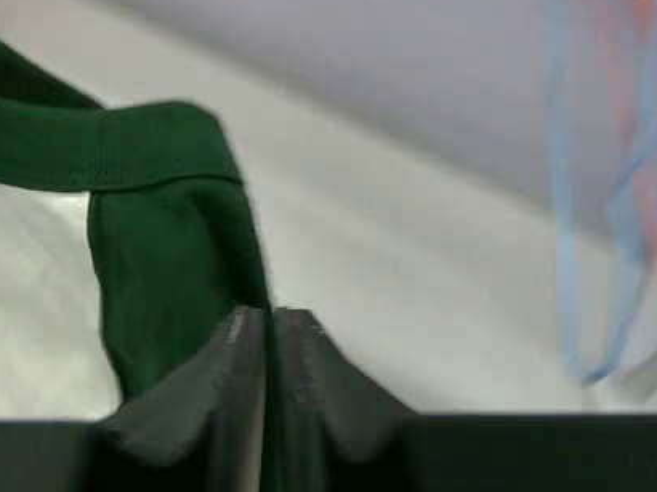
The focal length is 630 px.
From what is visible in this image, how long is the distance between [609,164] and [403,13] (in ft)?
0.814

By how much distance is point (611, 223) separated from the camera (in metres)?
0.680

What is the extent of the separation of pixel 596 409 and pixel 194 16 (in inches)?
23.02

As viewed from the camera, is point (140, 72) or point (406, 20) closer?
point (406, 20)

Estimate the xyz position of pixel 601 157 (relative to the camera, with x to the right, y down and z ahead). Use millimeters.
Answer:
(263, -86, 634)

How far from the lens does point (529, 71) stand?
59.3 cm

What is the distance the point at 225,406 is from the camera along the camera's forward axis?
91 millimetres

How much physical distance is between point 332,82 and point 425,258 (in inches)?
9.04

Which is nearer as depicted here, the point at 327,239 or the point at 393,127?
the point at 327,239

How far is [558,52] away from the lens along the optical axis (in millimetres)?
562

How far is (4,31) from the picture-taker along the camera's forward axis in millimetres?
671

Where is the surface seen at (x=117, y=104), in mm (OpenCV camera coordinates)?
(-225, -150, 652)

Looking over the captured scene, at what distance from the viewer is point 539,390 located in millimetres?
585

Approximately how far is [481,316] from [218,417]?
55.0 cm

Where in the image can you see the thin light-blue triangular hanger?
[552, 44]

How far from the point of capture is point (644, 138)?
594 mm

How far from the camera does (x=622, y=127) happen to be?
0.596 m

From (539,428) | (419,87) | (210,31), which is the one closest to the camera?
(539,428)
